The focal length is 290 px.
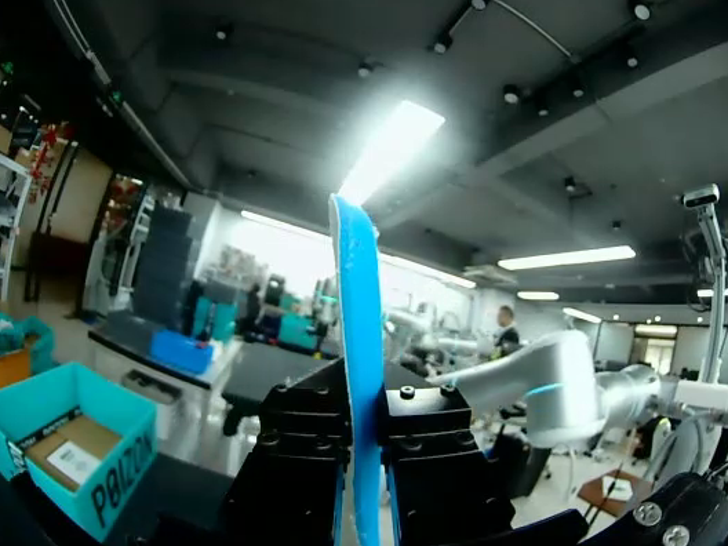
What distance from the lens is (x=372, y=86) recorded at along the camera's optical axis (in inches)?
87.28

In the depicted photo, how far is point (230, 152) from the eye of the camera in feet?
13.227

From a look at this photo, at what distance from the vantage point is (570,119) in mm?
1412

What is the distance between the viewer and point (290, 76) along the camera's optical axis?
2232 mm

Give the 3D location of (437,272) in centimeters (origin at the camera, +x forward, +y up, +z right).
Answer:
(533.9, 0.6, 137.7)

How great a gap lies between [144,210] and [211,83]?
2394 mm

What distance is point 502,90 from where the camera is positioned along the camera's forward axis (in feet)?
5.870

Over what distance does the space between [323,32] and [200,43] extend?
1.348m

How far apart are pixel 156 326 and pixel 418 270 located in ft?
14.817

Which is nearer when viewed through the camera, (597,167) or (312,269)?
(597,167)

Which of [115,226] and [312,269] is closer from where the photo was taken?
[115,226]

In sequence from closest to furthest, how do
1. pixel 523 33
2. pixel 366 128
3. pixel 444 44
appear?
pixel 523 33 < pixel 444 44 < pixel 366 128

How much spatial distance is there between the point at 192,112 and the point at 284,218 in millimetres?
2395

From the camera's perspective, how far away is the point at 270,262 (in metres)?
4.835

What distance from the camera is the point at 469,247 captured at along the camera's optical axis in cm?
521.0

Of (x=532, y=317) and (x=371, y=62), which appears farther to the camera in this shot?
(x=532, y=317)

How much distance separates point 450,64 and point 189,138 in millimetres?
3728

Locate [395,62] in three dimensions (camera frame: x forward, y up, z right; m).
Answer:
(1.883, 1.675, 0.250)

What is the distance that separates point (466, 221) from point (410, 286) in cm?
164.9

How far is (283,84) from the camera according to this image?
2.208 metres

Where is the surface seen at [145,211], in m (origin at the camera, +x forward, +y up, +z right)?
(3.467, 0.888, -3.343)

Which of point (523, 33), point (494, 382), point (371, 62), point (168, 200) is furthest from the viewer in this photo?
point (168, 200)

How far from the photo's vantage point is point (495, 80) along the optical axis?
67.98 inches
